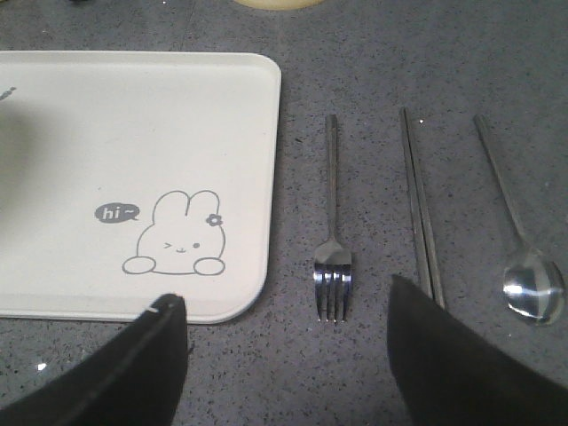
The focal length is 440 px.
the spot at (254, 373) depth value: 247 millimeters
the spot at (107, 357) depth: 82 millimeters
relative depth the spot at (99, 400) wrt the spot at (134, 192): -258 millimeters
